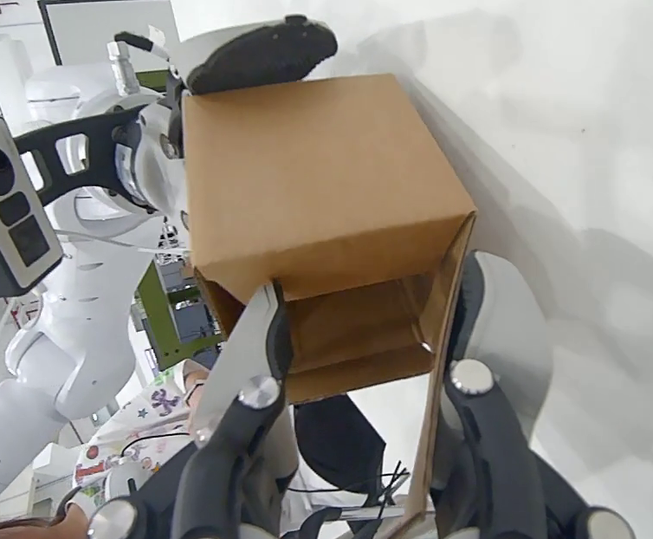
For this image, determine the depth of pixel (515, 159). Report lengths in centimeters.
I'd estimate 12.6 centimeters.
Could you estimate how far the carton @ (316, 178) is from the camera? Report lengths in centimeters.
12.7 centimeters.
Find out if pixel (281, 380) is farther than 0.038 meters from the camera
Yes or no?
yes
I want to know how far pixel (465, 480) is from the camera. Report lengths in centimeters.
Roughly 7.0 centimeters from the viewpoint.
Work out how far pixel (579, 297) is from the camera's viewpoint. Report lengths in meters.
Pixel (579, 297) sits about 0.117 meters away.
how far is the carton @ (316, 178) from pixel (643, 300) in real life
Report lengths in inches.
Best guess: 3.9 inches.
